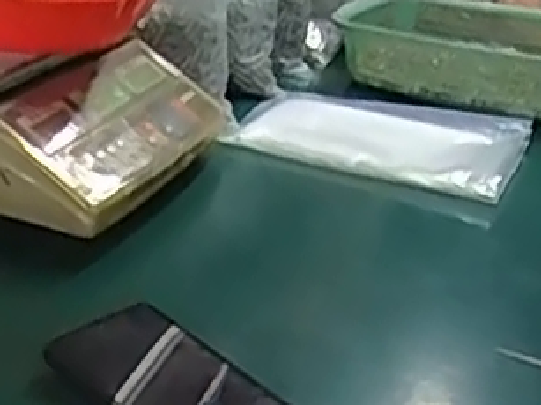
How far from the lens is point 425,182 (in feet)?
2.869

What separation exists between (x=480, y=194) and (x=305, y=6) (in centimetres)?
39.5

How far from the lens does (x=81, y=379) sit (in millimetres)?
540

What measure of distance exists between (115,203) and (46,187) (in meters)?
0.048

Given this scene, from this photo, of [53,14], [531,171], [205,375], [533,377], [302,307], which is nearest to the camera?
[205,375]

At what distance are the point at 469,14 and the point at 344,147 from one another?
0.403 m

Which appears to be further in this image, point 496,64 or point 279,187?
point 496,64

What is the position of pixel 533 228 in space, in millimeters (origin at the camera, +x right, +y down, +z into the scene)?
(210, 20, 835)

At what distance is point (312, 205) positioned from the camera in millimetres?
881

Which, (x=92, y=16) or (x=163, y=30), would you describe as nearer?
(x=92, y=16)

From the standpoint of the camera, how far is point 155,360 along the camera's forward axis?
55.0 centimetres

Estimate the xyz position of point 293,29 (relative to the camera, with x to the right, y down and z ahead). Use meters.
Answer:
(0.026, -0.197, 1.145)

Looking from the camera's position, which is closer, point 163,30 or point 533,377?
point 533,377

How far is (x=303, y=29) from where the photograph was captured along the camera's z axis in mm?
1166

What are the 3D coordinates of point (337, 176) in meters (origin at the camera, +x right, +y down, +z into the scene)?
(0.058, -0.022, 0.889)

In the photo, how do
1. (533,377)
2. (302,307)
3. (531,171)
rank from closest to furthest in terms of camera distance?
(533,377)
(302,307)
(531,171)

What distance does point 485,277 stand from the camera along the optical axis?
76.5 centimetres

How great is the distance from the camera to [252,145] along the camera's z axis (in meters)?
0.931

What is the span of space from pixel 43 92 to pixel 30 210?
10.4cm

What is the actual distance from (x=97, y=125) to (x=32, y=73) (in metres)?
0.063

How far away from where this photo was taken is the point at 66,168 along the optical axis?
2.258ft

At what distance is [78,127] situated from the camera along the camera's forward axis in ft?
2.354

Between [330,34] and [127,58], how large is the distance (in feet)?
1.366
